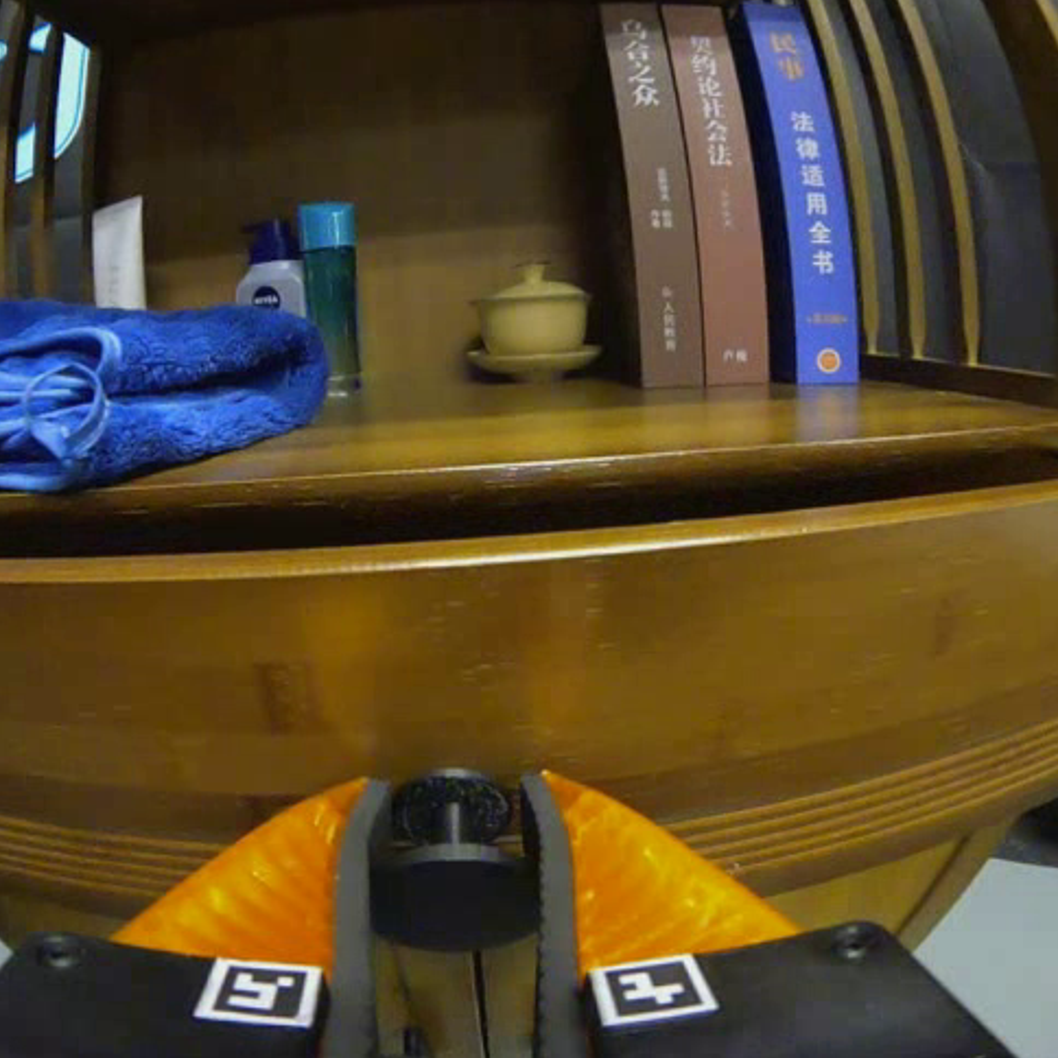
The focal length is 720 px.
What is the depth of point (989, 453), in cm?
19.0
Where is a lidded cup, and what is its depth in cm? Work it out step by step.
Location: (534, 322)
Edge pixels: (479, 332), (587, 313)
Size in the image = sqrt((587 - 479)**2 + (332 - 313)**2) = 110 px
Physical size ~ 7.1 cm
Depth = focal length * physical size / size in the image = 720 * 7.1 / 110 = 46.5 cm
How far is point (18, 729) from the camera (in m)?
0.14
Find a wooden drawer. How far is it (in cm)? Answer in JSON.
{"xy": [447, 667], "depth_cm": 13.5}
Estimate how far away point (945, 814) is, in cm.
14.3
